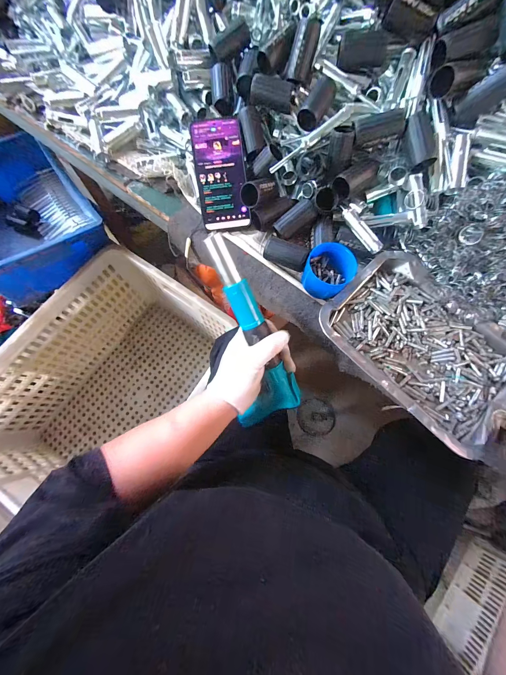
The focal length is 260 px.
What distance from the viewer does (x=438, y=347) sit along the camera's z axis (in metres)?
0.361

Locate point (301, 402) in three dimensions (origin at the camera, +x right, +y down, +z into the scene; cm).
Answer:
(17.8, 23.6, 93.6)

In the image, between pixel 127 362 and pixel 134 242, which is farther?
pixel 127 362

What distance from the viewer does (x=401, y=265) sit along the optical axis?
1.266 ft

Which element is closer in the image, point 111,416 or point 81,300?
point 81,300

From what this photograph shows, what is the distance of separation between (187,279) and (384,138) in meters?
0.593

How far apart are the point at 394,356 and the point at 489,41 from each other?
1.398 ft

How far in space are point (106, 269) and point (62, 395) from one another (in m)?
0.486

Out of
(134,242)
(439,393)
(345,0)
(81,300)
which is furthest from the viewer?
(134,242)

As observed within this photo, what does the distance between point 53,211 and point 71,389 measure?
0.581 m

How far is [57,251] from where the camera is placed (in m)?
0.630

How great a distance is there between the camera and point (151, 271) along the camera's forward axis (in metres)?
0.646

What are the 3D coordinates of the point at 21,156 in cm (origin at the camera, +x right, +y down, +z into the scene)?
(-67.5, -52.9, 75.2)

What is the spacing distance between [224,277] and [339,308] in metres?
0.170

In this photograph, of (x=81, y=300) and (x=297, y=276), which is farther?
(x=81, y=300)

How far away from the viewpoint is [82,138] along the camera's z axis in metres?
0.459

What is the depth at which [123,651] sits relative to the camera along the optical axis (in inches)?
8.89

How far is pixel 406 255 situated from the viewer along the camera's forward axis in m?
0.381

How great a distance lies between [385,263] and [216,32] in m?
0.486

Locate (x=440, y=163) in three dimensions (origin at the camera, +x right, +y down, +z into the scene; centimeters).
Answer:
(26.9, -24.9, 36.8)

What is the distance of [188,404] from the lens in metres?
0.326

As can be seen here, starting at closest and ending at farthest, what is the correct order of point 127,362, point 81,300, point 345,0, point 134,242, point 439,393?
point 439,393, point 345,0, point 81,300, point 134,242, point 127,362

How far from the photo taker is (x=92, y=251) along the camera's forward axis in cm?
68.7
